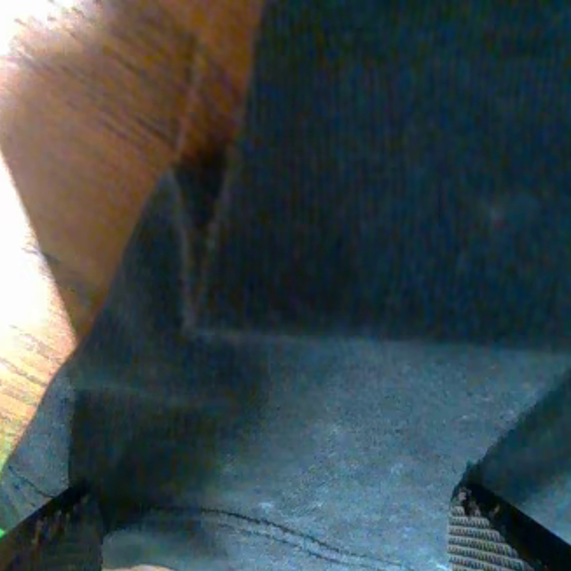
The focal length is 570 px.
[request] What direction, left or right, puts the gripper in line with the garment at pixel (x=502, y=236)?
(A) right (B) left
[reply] (A) right
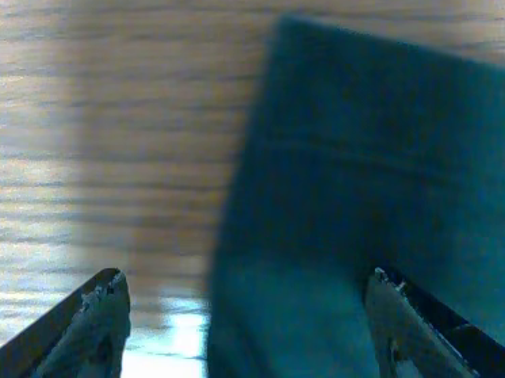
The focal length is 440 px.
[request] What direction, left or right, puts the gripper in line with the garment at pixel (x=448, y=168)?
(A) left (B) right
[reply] (B) right
